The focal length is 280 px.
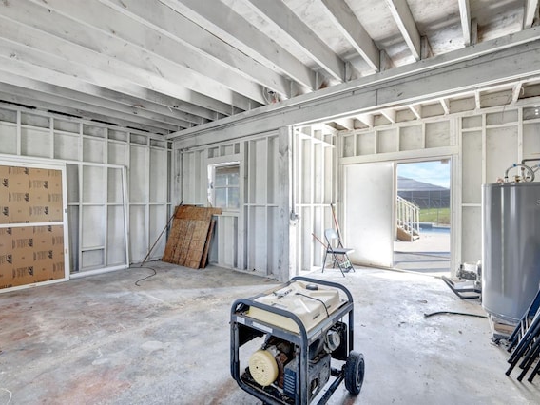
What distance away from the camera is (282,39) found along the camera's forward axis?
3.02 m

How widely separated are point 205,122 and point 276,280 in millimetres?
3384

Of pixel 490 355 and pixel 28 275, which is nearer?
pixel 490 355

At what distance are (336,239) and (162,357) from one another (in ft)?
13.8

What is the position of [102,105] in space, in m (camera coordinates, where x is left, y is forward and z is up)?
(2.61, 4.31, 1.52)

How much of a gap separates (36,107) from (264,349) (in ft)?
17.4

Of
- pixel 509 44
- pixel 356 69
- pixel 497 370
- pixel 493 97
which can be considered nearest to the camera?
pixel 497 370

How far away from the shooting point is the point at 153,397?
1.83 m

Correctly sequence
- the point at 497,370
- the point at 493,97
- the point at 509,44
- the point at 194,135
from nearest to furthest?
the point at 497,370 → the point at 509,44 → the point at 493,97 → the point at 194,135

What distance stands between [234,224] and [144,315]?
2.54 meters

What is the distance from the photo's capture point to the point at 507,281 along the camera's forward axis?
260cm

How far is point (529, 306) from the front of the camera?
2.44 metres

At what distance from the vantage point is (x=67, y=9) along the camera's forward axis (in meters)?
2.26

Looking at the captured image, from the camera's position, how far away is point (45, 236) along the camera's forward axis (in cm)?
437

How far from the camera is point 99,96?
392 cm

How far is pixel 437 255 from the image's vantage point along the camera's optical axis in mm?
7161

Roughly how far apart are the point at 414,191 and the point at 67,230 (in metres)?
15.8

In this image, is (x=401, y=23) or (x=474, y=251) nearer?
(x=401, y=23)

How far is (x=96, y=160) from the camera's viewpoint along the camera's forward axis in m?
5.28

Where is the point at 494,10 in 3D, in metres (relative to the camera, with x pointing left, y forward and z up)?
(-2.05, 2.55, 1.75)

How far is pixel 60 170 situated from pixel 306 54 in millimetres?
4366

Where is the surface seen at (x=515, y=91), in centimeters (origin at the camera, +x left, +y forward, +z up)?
(-334, 380, 150)
